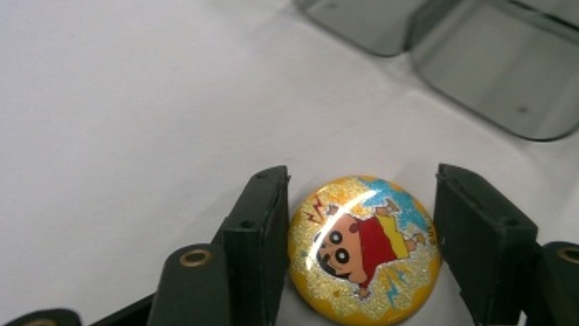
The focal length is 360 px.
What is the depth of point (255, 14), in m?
0.157
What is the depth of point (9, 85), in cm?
14.1
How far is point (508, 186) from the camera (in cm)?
11.6
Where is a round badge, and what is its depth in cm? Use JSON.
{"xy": [363, 252], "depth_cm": 8.7}
